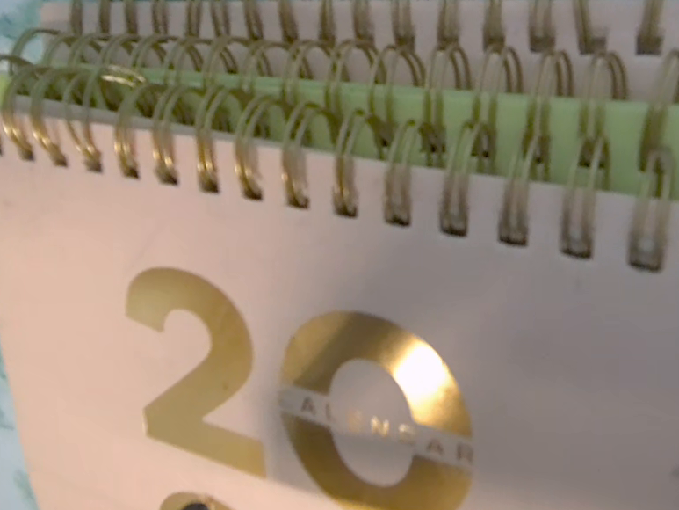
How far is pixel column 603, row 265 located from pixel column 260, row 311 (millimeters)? 57 millimeters
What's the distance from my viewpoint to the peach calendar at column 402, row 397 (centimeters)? 9.3 centimeters
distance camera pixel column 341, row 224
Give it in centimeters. 8.8 centimeters
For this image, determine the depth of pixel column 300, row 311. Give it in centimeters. 9.8 centimeters
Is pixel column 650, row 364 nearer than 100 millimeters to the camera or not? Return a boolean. true
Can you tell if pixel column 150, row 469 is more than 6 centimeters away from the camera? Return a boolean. true
